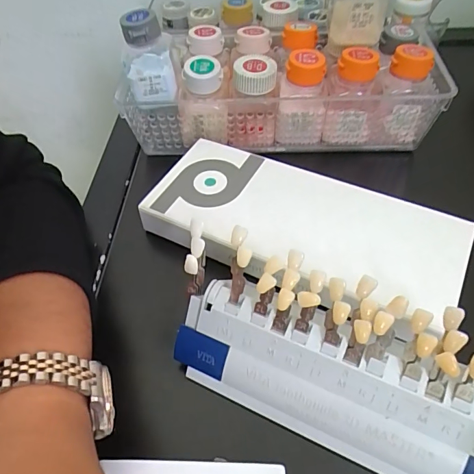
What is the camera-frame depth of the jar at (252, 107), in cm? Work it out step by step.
Edges: (255, 54), (251, 149)
Physical size across the view ≈ 7.6 cm
Size in pixels = √((255 - 251)² + (149 - 54)²) = 95 px
Focal length ≈ 400 px
Distance = focal length × physical size / size in pixels = 400 × 7.6 / 95 = 32.0 cm
